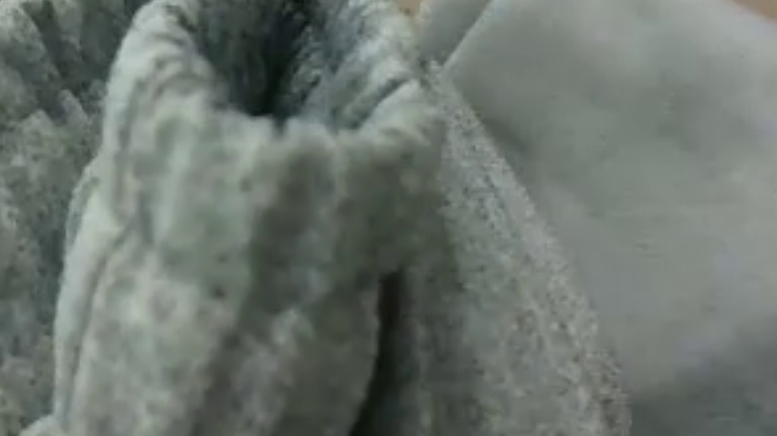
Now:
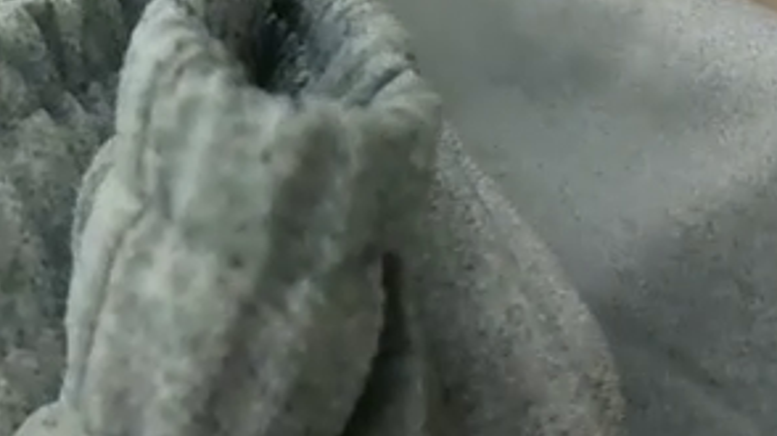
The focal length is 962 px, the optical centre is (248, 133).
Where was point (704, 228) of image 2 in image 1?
out of view
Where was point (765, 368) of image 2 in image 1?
out of view
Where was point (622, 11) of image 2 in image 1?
out of view
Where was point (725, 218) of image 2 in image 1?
out of view
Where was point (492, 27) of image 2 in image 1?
[647, 76]
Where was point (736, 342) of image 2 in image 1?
out of view
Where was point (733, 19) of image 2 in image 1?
out of view
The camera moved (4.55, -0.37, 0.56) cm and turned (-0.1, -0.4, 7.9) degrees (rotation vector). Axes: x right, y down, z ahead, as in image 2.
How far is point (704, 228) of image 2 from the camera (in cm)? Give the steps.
Match in image 1: out of view, so can't triangulate
Depth by eye ≈ 16.9 cm
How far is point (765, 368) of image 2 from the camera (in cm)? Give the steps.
Match in image 1: out of view, so can't triangulate
Depth by eye ≈ 14.6 cm
